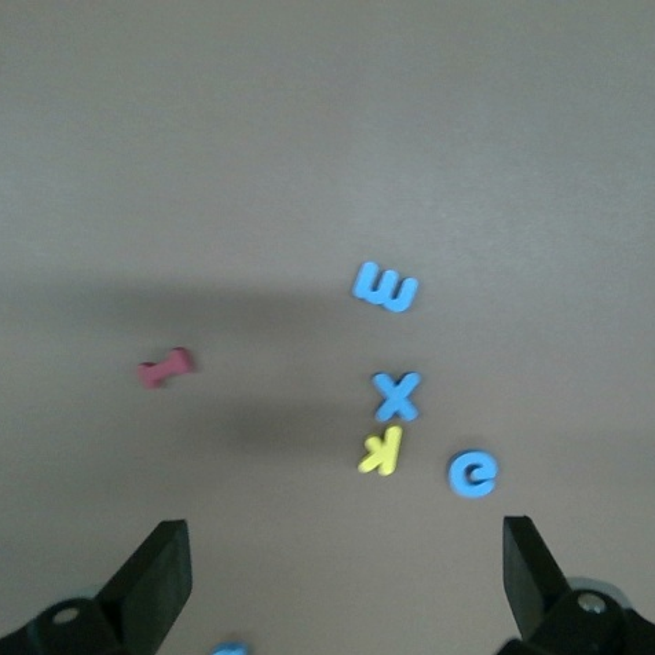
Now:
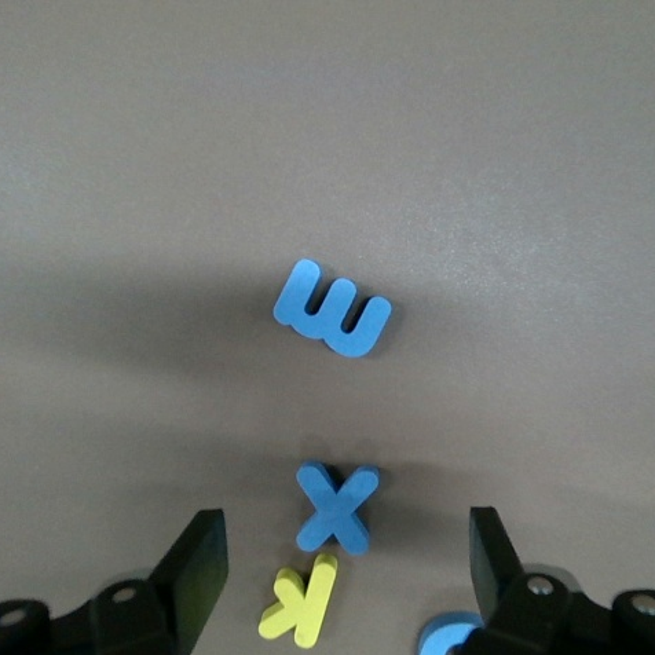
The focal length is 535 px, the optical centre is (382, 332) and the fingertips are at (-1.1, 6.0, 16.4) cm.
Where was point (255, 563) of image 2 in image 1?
[351, 433]
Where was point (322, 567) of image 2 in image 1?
[391, 430]
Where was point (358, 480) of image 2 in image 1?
[408, 379]
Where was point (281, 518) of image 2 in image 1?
[365, 406]
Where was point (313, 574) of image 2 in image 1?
[386, 434]
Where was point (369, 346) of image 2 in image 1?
[408, 304]
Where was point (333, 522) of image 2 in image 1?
[395, 404]
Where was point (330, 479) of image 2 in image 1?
[391, 380]
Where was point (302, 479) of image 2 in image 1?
[375, 383]
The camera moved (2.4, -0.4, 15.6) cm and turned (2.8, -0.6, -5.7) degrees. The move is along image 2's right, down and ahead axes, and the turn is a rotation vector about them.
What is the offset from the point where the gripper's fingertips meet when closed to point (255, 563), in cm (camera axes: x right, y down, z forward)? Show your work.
Match in image 1: (351, 433)
Lens distortion: small
Corrected for the turn = (351, 433) rotated by (-2.8, 0.6, 5.7) degrees = (345, 457)
Parallax in y = 457 - 563 = -106 px
Pixels from centre = 457 - 332 = 125 px
Depth = (focal length * move down - pixels from centre * move ahead) / parallax = (535 * (-0.4) - 125 * 15.6) / (-106) = (-214 - 1950) / (-106) = -2164 / (-106) = 20.4 cm
Right of the camera = (x - centre x) * depth / focal length = (255 - 382) * 20.4 / 535 = -4.8 cm
Down from the camera = (y - centre y) * depth / focal length = (563 - 332) * 20.4 / 535 = 8.8 cm
From the fingertips = (right, down, depth) - fingertips = (-4.8, 8.8, 20.4) - (-1.1, 6.0, 16.4) = (-3.7, 2.8, 4.0) cm
If I closed now, would that point be between the fingertips? no
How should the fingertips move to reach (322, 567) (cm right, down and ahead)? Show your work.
Match in image 1: (391, 430)
Lens distortion: small
Corrected for the turn = (391, 430) rotated by (-2.8, 0.6, 5.7) degrees = (386, 458)
Parallax in y = 458 - 567 = -109 px
Pixels from centre = 458 - 332 = 126 px
Depth = (focal length * move down - pixels from centre * move ahead) / parallax = (535 * (-0.4) - 126 * 15.6) / (-109) = (-214 - 1965.6) / (-109) = -2179.6 / (-109) = 20.0 cm
Right of the camera = (x - centre x) * depth / focal length = (322 - 382) * 20.0 / 535 = -2.2 cm
Down from the camera = (y - centre y) * depth / focal length = (567 - 332) * 20.0 / 535 = 8.8 cm
From the fingertips = (right, down, depth) - fingertips = (-2.2, 8.8, 20.0) - (-1.1, 6.0, 16.4) = (-1.1, 2.8, 3.6) cm
If I closed now, would that point be between the fingertips? no
